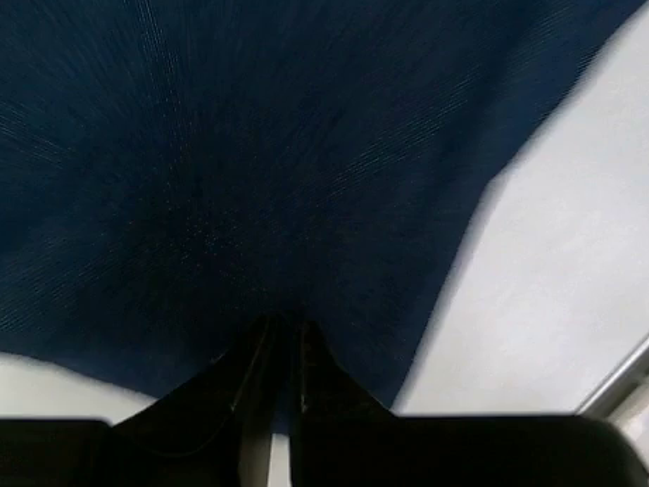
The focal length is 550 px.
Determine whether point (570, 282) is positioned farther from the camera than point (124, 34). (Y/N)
Y
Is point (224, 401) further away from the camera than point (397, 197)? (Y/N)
N
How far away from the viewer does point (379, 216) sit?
Point (379, 216) sits 0.187 metres from the camera.
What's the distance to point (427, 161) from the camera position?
The camera sees point (427, 161) at a depth of 0.183 metres.
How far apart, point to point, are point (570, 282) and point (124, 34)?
The distance of point (570, 282) from point (124, 34) is about 0.207 metres.
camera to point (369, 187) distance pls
Looking through the camera, point (369, 187) is about 0.181 metres away.
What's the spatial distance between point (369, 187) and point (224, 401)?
The distance of point (369, 187) from point (224, 401) is about 0.107 metres.
